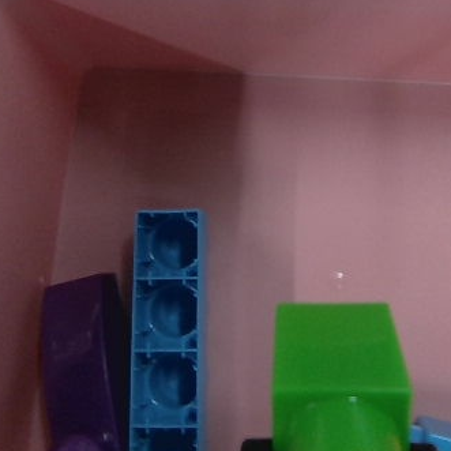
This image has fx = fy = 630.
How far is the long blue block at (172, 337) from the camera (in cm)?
29.2
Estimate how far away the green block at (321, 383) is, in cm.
13.8
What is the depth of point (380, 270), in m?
0.33
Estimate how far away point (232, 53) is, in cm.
33.3
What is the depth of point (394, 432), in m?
0.13
